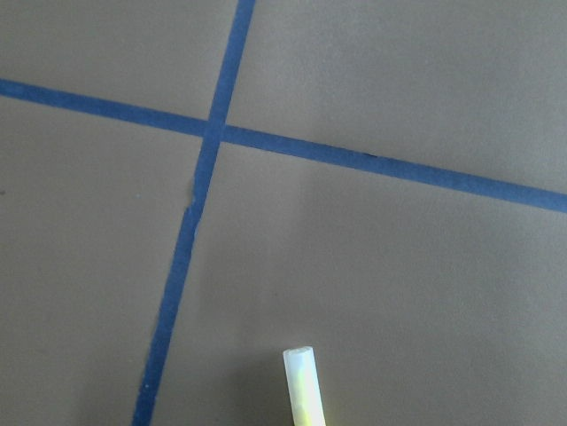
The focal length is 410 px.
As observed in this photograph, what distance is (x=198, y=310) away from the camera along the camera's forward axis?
8.79 inches

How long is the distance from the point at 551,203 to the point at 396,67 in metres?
0.115

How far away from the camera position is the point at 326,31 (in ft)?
0.783

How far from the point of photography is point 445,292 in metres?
0.221

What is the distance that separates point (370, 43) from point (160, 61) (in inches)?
4.83

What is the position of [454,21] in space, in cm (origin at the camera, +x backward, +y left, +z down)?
(-23.8, -9.9, -11.0)

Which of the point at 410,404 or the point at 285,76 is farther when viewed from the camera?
the point at 285,76

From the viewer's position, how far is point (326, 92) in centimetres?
23.5

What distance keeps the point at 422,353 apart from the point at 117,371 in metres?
0.164

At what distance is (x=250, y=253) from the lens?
22.6 cm

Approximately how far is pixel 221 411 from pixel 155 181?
13.0 cm

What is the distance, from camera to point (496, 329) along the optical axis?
0.219 meters

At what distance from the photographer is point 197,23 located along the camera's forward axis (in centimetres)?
24.1

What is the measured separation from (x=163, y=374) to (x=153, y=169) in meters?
0.112

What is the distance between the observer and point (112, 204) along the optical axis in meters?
0.231

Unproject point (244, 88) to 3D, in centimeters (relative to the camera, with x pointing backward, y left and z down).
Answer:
(-23.6, 2.3, -7.1)

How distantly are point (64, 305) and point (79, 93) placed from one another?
121 mm

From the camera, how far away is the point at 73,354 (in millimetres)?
222

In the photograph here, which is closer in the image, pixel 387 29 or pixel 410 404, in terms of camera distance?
pixel 410 404

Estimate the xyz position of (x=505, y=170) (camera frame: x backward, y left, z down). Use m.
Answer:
(-0.228, -0.123, -0.023)
